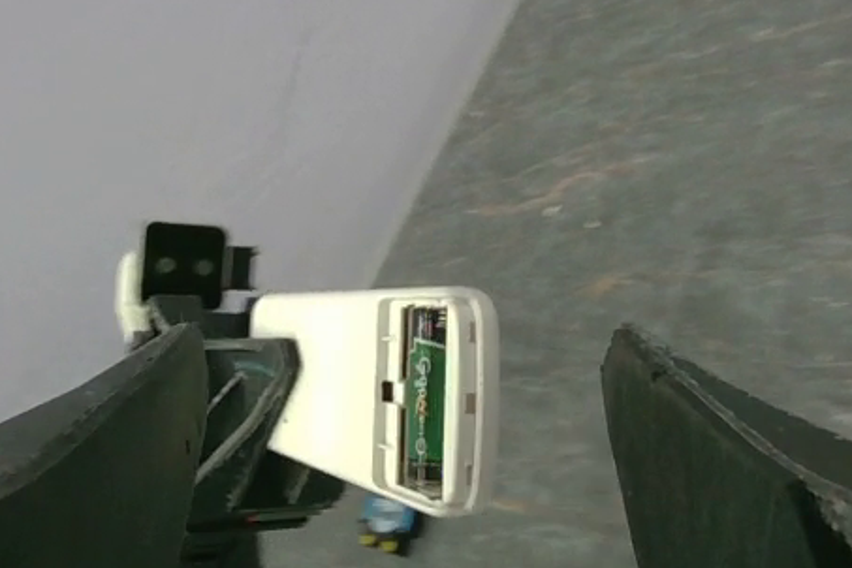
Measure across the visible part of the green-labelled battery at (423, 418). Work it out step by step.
Real size ≈ 4.4 cm
Edges: (422, 491), (426, 307)
Size in pixels = √((426 − 422)² + (491 − 307)²) = 184 px
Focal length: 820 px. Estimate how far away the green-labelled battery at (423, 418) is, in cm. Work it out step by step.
Depth = focal length × real size ÷ size in pixels = 820 × 4.4 ÷ 184 = 19.6 cm
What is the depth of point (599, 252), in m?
0.607
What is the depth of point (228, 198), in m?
0.784
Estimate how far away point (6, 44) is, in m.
0.657
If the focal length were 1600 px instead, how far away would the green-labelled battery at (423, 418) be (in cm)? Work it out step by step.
Depth = focal length × real size ÷ size in pixels = 1600 × 4.4 ÷ 184 = 38.3 cm
